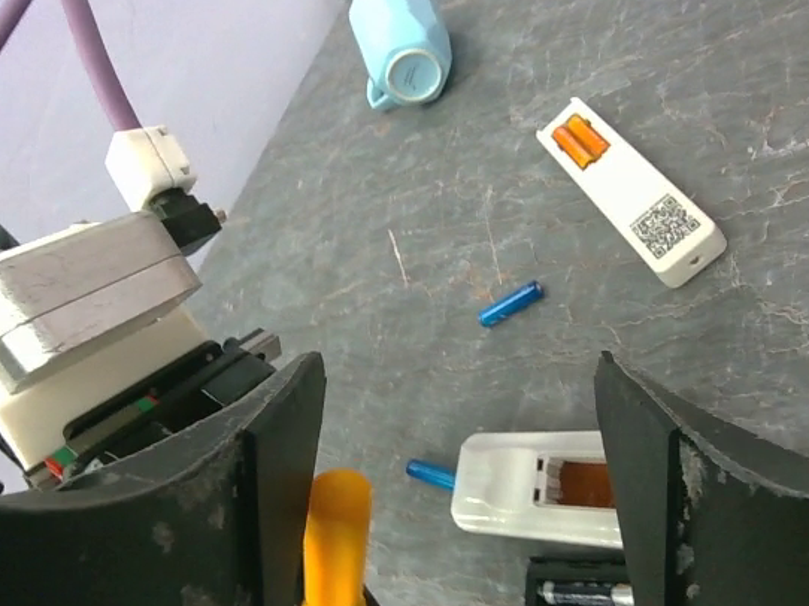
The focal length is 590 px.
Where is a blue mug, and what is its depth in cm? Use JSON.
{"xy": [399, 26], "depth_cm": 46.8}
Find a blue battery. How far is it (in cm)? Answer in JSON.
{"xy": [514, 302], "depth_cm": 34.2}
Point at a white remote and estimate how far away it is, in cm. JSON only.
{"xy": [670, 233], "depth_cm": 27.8}
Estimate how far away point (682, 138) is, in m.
0.324
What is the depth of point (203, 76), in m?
0.739
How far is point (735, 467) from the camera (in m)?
0.082
